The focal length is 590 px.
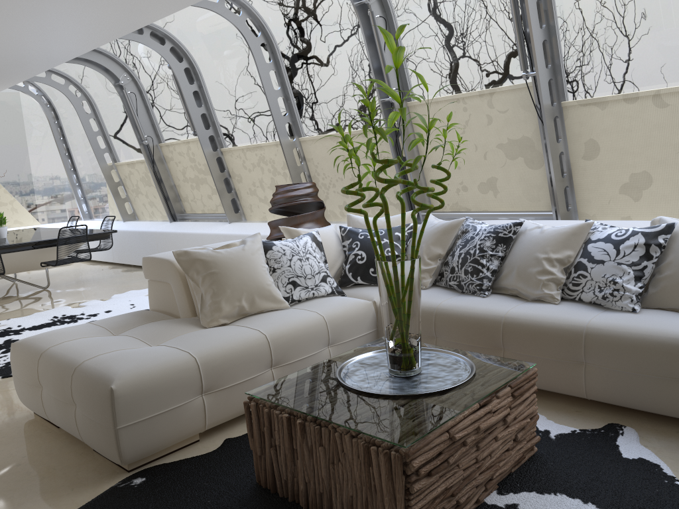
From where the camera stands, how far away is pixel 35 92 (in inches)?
404

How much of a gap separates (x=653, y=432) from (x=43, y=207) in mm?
11171

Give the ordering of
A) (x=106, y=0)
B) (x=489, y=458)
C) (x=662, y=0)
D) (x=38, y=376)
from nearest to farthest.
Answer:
(x=489, y=458)
(x=38, y=376)
(x=662, y=0)
(x=106, y=0)

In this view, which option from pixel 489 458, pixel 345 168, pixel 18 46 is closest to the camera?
pixel 489 458

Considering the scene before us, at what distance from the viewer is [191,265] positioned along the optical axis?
144 inches

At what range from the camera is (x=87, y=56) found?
7989 millimetres

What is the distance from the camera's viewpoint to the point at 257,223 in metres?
7.65

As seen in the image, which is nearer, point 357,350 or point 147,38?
point 357,350

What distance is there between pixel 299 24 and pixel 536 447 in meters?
4.87

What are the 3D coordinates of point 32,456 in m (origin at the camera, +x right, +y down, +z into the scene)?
(-1.58, 1.04, 3.03)

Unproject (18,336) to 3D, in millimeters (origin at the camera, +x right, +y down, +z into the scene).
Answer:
(-3033, 775, 5563)

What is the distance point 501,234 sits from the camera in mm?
3753

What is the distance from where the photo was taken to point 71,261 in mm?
7442

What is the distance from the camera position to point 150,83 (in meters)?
8.34

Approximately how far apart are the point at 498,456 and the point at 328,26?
15.5 ft

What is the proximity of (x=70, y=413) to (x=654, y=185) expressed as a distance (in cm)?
426

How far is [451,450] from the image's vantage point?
6.98ft

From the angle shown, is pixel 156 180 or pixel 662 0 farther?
pixel 156 180

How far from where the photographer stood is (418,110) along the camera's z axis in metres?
5.55

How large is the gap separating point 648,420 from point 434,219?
2013mm

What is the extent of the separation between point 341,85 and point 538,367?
391 centimetres

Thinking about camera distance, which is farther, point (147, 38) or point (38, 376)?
point (147, 38)

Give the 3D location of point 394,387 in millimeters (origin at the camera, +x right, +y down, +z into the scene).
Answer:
(232, 556, 2460)
